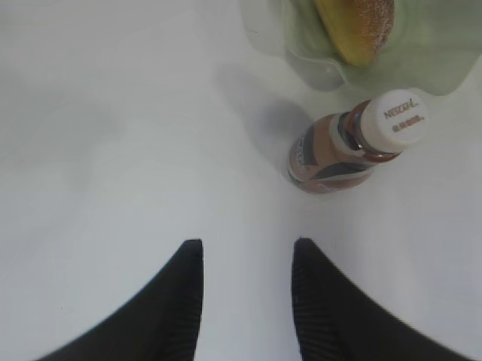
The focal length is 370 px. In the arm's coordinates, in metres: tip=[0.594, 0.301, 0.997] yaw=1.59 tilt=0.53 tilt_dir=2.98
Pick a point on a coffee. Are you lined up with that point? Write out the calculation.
Coffee: pixel (361, 144)
Where the gripper would land: (219, 238)
Error right in the image ≈ 0.076 m
Error up in the image ≈ 0.060 m
Image right, in the arm's axes = (cos(yaw), sin(yaw)) = (cos(1.59), sin(1.59)) = (-0.019, 1.000)
Image up, in the arm's axes = (-sin(yaw), cos(yaw)) = (-1.000, -0.019)
Move = error right × image right + error up × image up = 0.076 × (-0.019, 1.000) + 0.060 × (-1.000, -0.019) = (-0.061, 0.075) m
Goal = tip + move = (0.594, 0.301) + (-0.061, 0.075) = (0.533, 0.376) m
Length of the move = √((-0.061)² + 0.075²) = 0.097 m
Lined up (within 0.02 m)? 0.097 ≥ 0.02, so no
